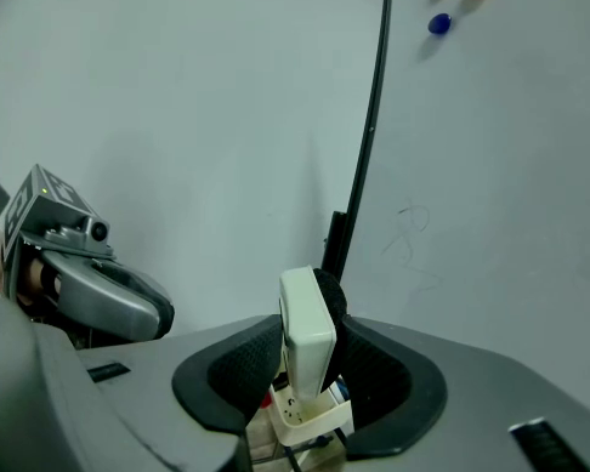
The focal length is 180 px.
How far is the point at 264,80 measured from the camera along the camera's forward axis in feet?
1.656

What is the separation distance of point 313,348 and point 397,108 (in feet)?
0.771

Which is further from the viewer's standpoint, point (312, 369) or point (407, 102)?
point (407, 102)

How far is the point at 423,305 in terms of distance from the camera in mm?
128

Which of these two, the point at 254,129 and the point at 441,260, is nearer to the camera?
the point at 441,260

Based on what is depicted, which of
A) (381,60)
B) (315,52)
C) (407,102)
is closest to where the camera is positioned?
(407,102)

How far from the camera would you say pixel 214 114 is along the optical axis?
0.493m

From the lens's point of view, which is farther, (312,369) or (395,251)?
(395,251)

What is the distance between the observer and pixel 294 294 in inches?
4.26

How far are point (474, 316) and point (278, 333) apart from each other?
0.131 metres

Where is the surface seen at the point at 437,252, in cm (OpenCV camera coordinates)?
(11.2, 1.5, 12.1)

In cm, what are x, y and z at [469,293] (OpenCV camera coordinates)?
(12.0, 4.3, 9.4)

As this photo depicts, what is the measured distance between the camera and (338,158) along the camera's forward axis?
69.6cm

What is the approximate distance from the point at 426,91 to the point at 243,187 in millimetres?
569

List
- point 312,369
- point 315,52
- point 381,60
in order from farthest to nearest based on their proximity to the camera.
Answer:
point 315,52, point 381,60, point 312,369

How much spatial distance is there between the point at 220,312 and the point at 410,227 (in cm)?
76.2

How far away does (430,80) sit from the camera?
0.114 m

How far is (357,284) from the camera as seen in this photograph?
0.209 meters

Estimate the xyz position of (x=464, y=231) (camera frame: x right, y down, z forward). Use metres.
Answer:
(0.121, -0.002, 0.101)

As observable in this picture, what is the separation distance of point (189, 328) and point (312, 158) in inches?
32.98

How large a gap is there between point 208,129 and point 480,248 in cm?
67.0

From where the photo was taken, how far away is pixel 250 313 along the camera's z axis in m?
0.762

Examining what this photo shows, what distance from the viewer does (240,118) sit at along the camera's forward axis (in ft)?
1.725
